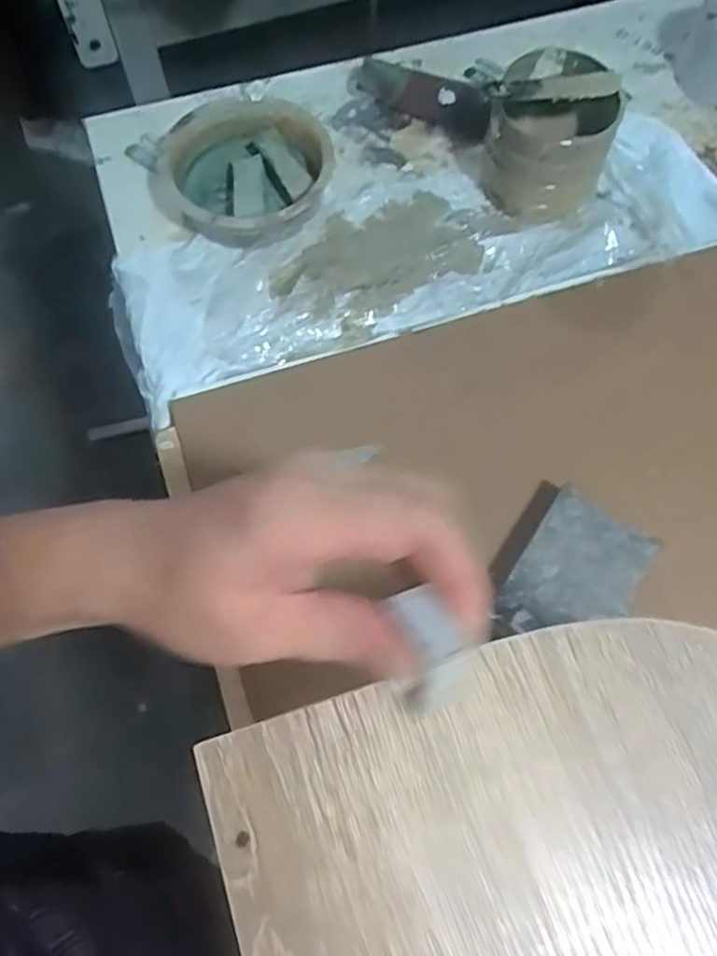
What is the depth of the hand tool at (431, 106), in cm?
59.3
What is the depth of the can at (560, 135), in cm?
53.1
